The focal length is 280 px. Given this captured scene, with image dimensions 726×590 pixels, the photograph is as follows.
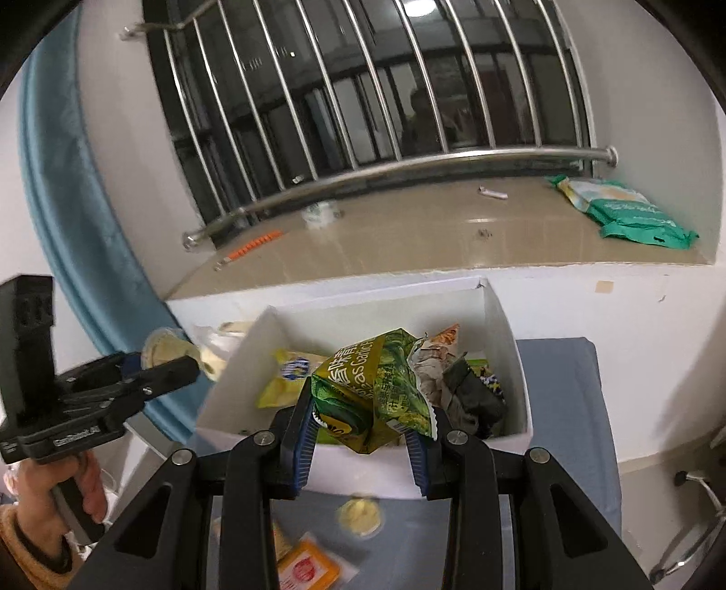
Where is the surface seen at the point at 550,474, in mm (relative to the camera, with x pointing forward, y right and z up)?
(52, 51, -43)

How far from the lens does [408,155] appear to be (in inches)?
26.28

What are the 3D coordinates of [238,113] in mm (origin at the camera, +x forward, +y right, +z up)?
(693, -397, 664)

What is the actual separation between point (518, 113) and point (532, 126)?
0.188 feet

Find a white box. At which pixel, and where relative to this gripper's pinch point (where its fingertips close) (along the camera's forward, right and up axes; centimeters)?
[504,329], offset (9.3, 12.9, 2.2)

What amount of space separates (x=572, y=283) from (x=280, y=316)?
1.304ft

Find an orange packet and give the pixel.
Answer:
(309,570)

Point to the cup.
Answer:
[166,350]

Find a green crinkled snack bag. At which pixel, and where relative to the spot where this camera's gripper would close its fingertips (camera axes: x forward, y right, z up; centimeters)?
(377,386), offset (-3.7, 0.5, 1.2)

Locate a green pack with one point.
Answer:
(626, 211)

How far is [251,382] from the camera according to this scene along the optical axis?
0.312 m

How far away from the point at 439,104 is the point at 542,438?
0.726m

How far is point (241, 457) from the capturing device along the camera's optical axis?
65mm

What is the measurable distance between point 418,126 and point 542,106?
14.87 inches

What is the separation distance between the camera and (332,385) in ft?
0.323

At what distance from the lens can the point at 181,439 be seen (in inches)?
26.57

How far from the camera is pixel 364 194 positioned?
0.835 metres

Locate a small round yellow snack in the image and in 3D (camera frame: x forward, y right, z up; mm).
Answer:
[361,513], at (223, 4, -197)

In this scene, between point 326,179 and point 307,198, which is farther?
point 307,198

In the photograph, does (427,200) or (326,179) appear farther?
(326,179)

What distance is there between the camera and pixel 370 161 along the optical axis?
0.724 meters

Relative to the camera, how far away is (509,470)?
0.203ft

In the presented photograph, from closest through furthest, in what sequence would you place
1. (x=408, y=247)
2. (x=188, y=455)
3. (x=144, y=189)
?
(x=188, y=455) → (x=408, y=247) → (x=144, y=189)
